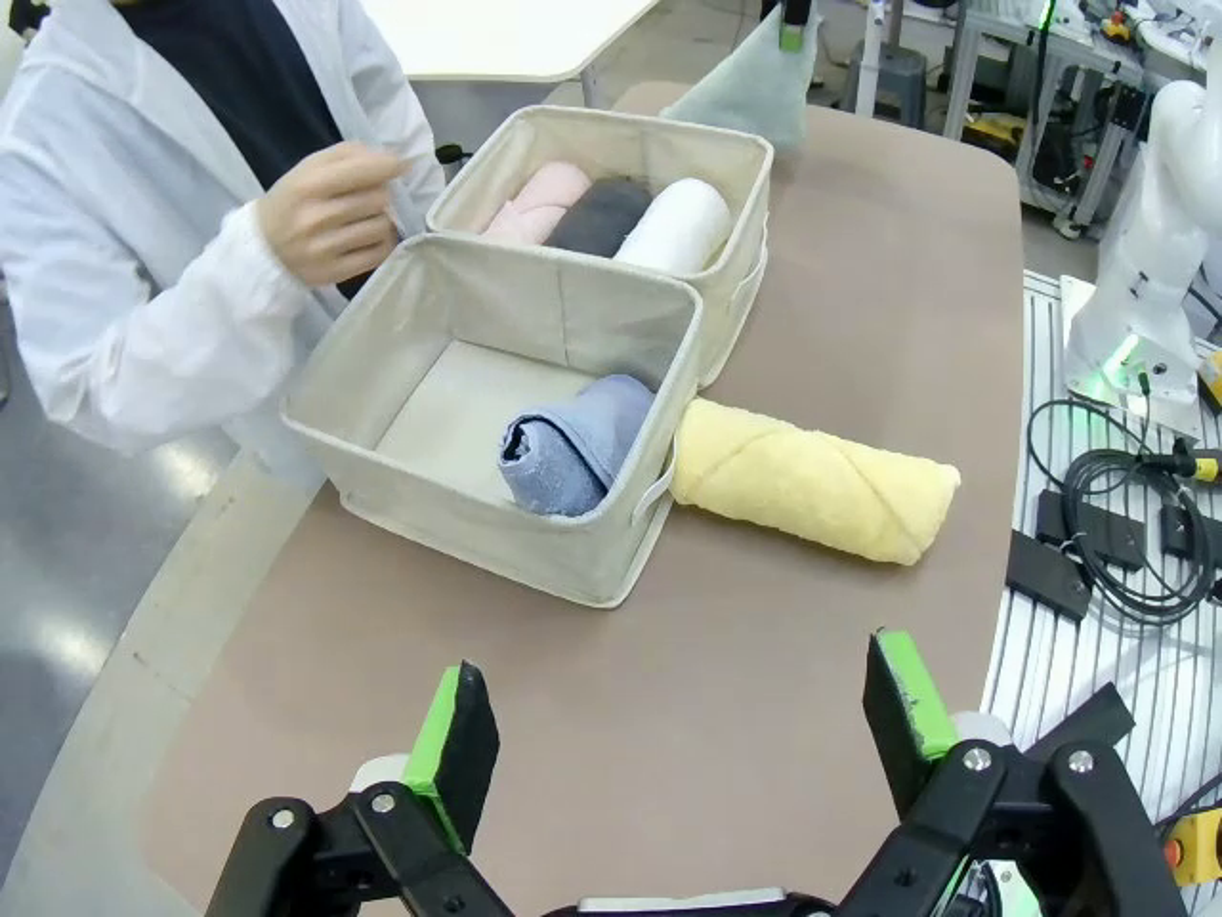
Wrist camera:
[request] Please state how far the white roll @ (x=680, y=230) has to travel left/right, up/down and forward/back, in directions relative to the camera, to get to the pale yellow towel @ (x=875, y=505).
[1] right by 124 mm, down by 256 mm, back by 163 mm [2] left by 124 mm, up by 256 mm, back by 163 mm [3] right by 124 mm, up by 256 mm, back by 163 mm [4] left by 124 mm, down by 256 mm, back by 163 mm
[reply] 1
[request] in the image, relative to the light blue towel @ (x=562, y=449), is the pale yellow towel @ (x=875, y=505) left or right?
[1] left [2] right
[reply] 2
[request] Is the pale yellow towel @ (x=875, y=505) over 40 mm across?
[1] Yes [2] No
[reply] 1
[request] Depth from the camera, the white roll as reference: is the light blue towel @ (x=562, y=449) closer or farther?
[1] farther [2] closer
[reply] 2
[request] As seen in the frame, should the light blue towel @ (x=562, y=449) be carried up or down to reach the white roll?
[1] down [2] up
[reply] 2
